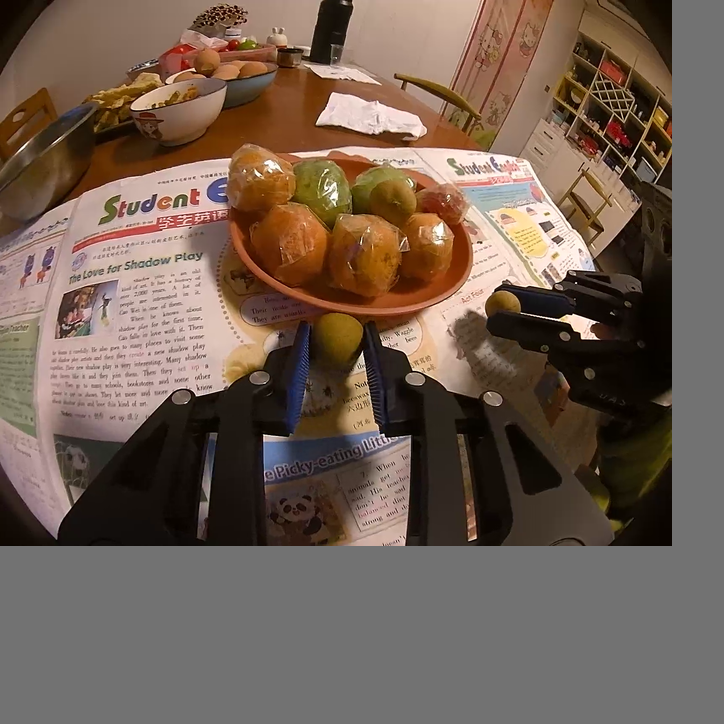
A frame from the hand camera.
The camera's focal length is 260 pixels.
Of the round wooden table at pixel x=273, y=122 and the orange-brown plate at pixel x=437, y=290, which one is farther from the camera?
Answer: The round wooden table, by depth.
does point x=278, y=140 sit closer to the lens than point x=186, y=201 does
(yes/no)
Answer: no
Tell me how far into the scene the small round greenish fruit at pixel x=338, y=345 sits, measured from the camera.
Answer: It's roughly 0.107 meters from the lens.
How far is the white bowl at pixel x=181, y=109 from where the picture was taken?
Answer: Approximately 0.178 meters.
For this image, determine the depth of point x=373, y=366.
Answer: Somewhere near 0.088 meters.
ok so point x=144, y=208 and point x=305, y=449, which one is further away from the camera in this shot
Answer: point x=144, y=208
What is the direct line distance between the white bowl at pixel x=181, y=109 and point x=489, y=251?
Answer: 0.315 meters or so.
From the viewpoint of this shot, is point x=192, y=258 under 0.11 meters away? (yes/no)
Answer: no
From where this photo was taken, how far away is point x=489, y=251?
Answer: Approximately 0.203 meters.
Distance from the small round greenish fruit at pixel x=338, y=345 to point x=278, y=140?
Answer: About 0.232 meters apart.
